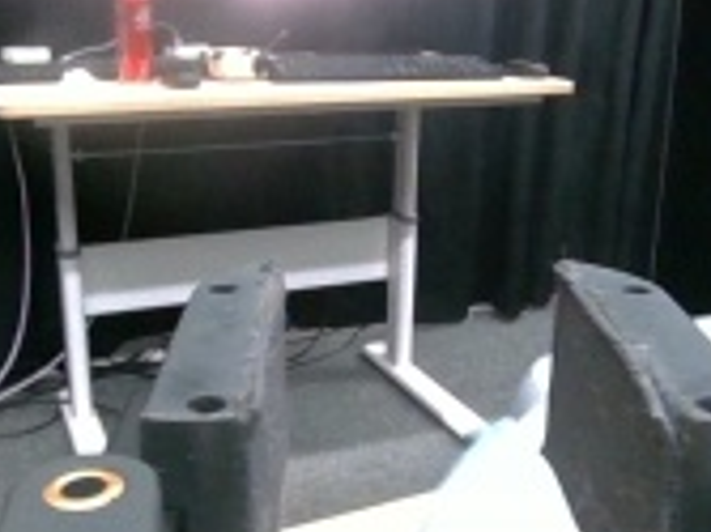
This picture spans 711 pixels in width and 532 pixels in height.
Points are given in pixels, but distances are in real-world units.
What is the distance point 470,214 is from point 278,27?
0.756 metres

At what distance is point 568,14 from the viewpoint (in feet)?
7.479

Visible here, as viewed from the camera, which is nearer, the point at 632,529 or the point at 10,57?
the point at 632,529

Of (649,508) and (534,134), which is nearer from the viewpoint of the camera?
(649,508)

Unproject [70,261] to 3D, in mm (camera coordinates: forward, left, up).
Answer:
(1715, 533, 7)

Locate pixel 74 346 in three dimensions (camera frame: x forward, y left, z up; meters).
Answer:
(1.777, 0.545, -0.158)

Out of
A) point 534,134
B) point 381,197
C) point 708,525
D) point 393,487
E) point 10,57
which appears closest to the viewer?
point 708,525

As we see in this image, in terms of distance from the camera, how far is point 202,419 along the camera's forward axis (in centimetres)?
7.4

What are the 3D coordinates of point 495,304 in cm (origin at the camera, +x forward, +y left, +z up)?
(256.1, -38.6, -10.7)

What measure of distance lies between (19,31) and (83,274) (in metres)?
0.484

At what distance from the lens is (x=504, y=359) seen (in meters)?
2.312

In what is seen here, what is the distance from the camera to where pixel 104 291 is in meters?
1.828

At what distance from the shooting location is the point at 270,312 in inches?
3.80

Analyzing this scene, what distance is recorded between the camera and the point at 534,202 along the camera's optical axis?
7.980 ft

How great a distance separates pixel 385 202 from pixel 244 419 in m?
2.061

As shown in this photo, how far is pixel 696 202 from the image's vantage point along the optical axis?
1533mm

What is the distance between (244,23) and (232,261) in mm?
489

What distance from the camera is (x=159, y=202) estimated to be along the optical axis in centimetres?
194.7

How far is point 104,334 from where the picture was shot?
2.088 meters

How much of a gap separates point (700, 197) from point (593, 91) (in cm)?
94.2

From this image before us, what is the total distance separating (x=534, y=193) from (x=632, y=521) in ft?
7.828

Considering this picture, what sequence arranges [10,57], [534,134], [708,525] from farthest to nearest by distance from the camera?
[534,134]
[10,57]
[708,525]
